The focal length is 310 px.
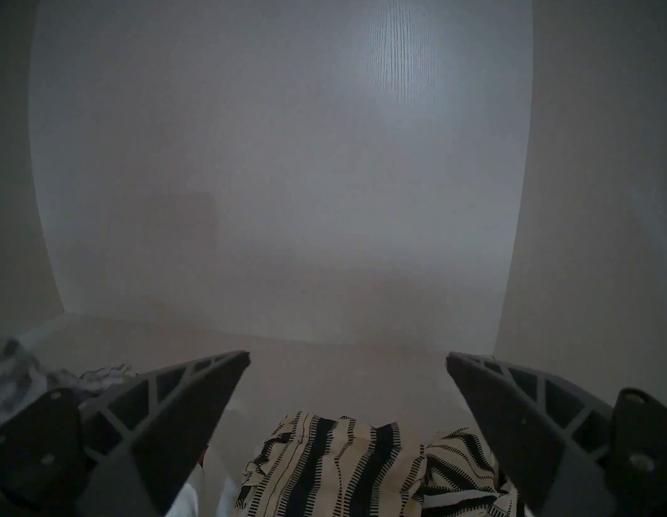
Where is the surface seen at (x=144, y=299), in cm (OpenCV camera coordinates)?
(-38.8, 8.2, 60.4)

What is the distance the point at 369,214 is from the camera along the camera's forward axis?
46.6 centimetres

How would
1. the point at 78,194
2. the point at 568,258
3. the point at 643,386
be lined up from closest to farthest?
1. the point at 643,386
2. the point at 568,258
3. the point at 78,194

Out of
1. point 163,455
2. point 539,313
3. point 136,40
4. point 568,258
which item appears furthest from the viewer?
point 136,40

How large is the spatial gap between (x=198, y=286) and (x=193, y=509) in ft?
1.34

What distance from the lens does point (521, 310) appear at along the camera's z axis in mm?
396

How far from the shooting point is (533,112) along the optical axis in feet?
1.21

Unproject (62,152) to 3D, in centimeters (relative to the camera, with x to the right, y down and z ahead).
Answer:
(-55.2, -21.8, 54.4)

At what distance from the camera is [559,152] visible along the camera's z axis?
0.30m

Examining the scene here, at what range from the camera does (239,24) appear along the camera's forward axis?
419 mm

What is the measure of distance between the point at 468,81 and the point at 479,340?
0.40 meters

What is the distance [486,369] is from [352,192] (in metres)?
0.40

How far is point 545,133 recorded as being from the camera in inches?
13.38

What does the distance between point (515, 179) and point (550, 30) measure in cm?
19.8

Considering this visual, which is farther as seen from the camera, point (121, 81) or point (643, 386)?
point (121, 81)

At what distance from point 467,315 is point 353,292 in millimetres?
193

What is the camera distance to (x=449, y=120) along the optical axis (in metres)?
0.41

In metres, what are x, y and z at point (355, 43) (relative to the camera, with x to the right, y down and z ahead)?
(0.028, -0.298, 0.399)

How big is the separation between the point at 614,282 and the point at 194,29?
0.62 meters

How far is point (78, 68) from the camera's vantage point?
485 mm

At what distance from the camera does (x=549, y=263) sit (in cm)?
32.7

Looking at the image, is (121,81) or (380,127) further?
(121,81)

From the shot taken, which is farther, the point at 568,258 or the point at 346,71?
the point at 346,71
